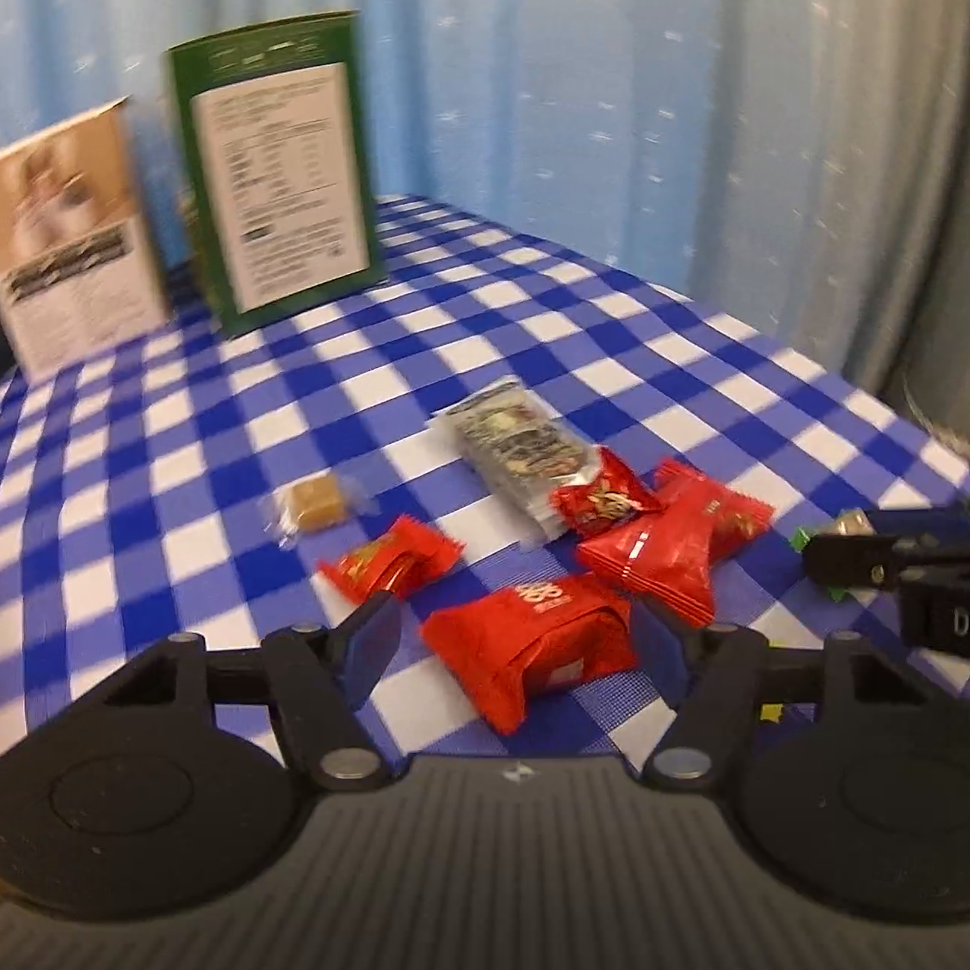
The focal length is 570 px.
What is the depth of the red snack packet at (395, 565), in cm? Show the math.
Physical span ~ 2.3 cm
Opposite edges: (379, 537), (411, 593)
Span in pixels = sqrt((411 - 379)**2 + (593 - 537)**2) = 64 px
Distance from the camera = focal length * physical span / span in pixels = 570 * 2.3 / 64 = 20.5 cm
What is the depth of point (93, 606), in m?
0.18
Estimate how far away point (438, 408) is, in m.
0.28
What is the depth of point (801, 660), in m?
0.08
